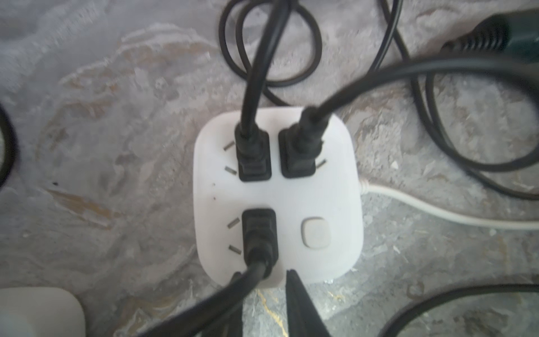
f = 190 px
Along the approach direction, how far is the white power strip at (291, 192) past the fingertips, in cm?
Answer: That'd be 3.0 centimetres.
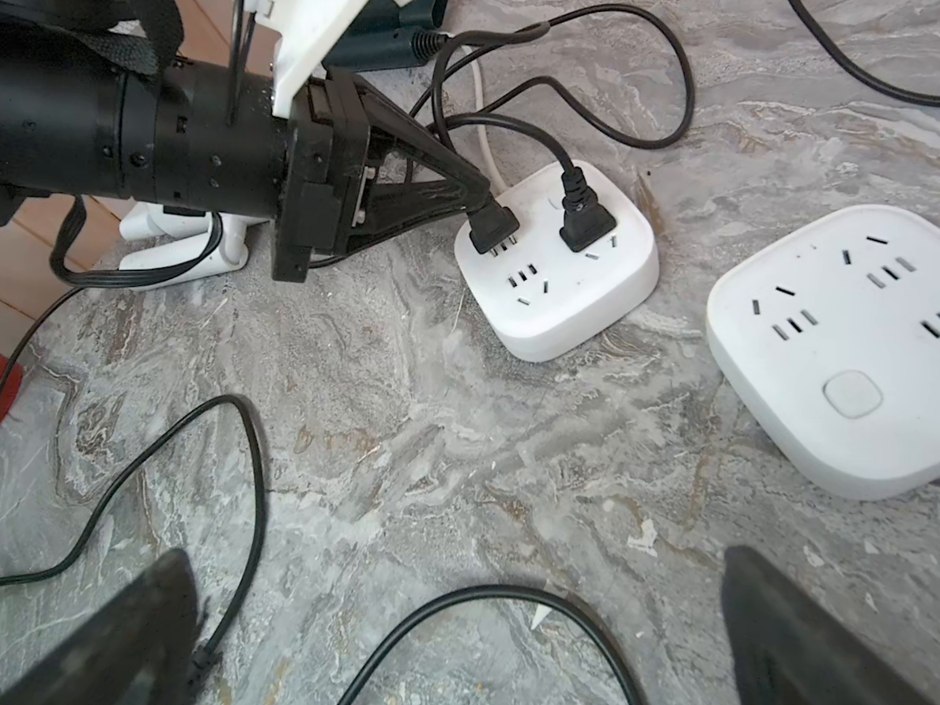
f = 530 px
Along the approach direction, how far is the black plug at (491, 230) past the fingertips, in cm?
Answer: That'd be 21.3 centimetres.
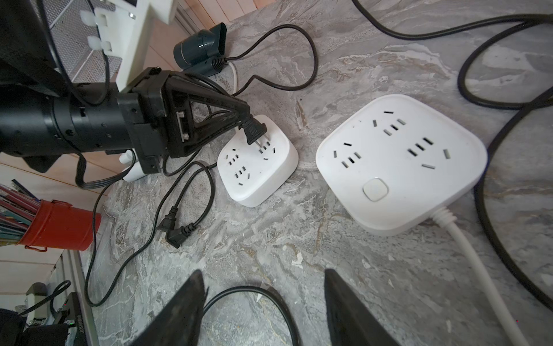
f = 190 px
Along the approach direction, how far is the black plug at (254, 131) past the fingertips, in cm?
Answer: That'd be 15.6 centimetres.
